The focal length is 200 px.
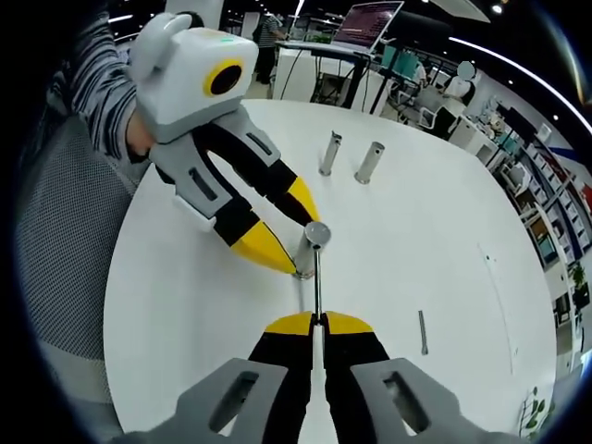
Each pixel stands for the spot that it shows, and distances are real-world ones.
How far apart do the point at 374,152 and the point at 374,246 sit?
125 mm

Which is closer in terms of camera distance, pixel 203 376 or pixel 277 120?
pixel 203 376

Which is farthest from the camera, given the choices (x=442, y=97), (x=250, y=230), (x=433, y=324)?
(x=442, y=97)

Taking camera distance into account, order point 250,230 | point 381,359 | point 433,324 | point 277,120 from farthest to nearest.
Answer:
point 277,120 → point 433,324 → point 250,230 → point 381,359

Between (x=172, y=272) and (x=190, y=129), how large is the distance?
13.3cm

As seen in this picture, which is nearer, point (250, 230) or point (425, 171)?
point (250, 230)

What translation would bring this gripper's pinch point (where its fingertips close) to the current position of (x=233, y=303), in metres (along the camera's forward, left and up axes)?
(0.028, 0.069, -0.006)

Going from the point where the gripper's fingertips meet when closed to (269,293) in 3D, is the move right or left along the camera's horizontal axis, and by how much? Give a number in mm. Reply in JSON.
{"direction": "left", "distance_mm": 38}

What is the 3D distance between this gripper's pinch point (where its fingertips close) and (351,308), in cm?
6.1

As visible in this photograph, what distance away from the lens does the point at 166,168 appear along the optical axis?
92mm

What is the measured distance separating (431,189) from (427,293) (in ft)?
0.746

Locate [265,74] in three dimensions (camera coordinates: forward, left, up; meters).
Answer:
(2.545, 0.713, 2.597)

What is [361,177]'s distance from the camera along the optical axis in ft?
0.907

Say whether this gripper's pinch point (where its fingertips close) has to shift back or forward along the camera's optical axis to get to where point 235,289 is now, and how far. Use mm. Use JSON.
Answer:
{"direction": "forward", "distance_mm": 36}

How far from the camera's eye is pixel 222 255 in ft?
0.580

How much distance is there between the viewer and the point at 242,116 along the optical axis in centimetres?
13.7

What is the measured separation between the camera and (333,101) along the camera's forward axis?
2.135 metres

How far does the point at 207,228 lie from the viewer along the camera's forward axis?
0.355 ft

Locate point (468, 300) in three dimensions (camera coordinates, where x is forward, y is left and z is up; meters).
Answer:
(0.197, -0.232, -0.106)

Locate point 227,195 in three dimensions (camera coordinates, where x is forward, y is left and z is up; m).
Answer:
(0.115, 0.050, 0.019)

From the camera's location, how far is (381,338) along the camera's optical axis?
0.157m

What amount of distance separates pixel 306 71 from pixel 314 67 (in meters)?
0.085

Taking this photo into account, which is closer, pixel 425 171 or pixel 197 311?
pixel 197 311

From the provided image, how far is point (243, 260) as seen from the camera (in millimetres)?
179

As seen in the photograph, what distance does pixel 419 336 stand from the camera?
162 mm

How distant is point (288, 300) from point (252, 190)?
0.138 m

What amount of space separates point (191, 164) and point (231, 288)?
0.364 ft
